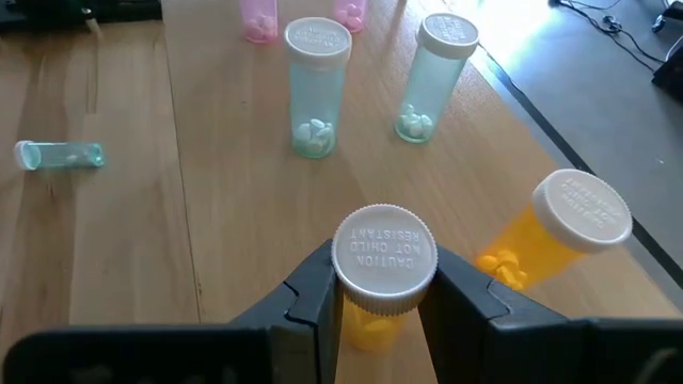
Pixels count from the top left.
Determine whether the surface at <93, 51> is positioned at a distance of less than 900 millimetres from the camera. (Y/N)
Y
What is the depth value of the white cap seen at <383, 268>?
82 millimetres
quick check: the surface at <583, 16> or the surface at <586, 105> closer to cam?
The surface at <586, 105>
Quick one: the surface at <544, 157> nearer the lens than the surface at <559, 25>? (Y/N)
Y
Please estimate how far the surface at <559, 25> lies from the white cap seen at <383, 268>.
2909 millimetres
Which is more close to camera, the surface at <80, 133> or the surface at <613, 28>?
The surface at <80, 133>
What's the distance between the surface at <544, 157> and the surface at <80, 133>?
412 millimetres
